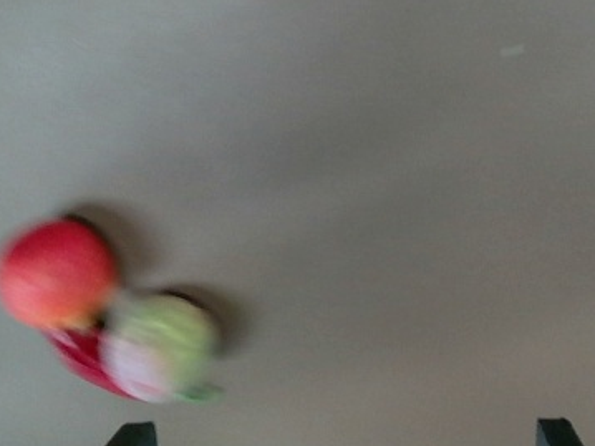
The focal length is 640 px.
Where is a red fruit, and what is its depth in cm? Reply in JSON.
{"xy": [57, 271], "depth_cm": 45.6}
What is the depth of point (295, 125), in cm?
41.8
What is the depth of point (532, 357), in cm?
47.0
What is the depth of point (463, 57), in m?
0.377
